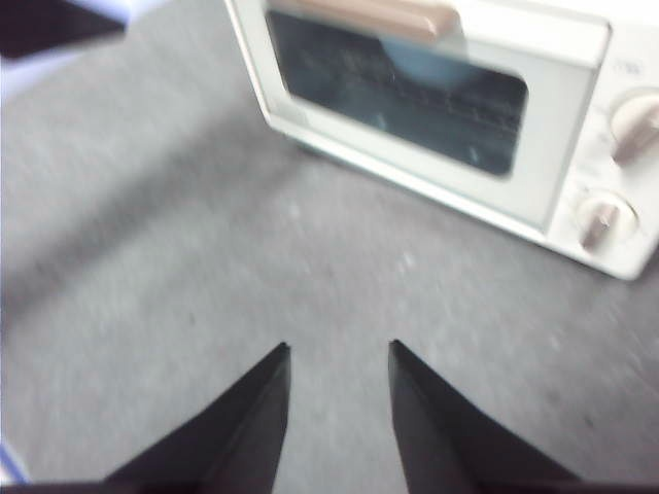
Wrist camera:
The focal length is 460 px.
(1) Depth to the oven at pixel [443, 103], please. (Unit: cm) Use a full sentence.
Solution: The oven at pixel [443, 103] is at a depth of 32.9 cm.
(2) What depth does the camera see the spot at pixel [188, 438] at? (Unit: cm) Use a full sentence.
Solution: The distance from the camera to the spot at pixel [188, 438] is 7.7 cm.
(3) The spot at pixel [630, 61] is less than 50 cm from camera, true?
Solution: Yep.
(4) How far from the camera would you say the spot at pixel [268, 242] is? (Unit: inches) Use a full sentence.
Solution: Measured from the camera, the spot at pixel [268, 242] is 16.9 in away.
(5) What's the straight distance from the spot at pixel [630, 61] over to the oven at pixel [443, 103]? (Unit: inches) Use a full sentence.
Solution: The spot at pixel [630, 61] and the oven at pixel [443, 103] are 4.9 in apart.
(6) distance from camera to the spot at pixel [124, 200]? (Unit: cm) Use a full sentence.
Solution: Looking through the camera, the spot at pixel [124, 200] is about 49.1 cm away.
